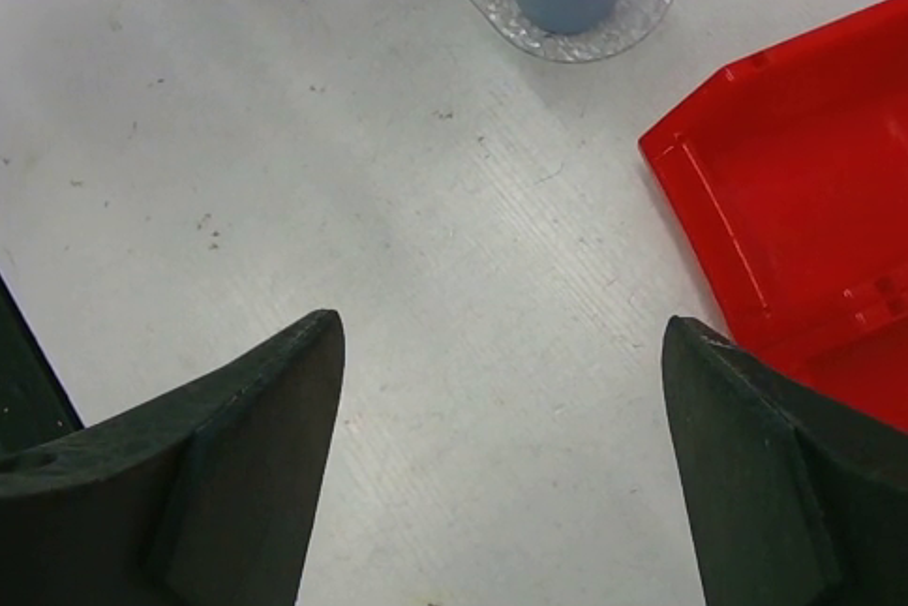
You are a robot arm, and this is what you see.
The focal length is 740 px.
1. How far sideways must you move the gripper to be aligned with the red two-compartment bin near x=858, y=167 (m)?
Roughly 0.187 m to the right for the red two-compartment bin near x=858, y=167.
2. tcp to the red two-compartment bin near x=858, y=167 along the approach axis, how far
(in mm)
202 mm along the approach axis.
